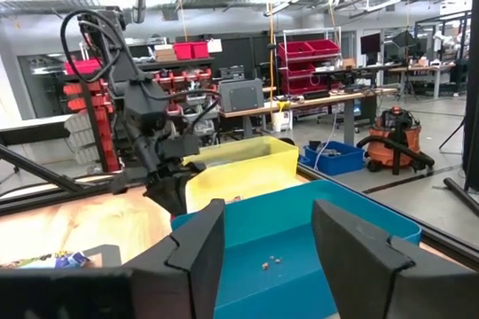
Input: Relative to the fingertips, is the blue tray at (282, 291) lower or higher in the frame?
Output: lower
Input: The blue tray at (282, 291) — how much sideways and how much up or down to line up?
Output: 2.7 cm to the right / 15.2 cm down
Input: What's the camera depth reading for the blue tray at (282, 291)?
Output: 26.6 cm
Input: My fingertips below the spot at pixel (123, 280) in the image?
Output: no
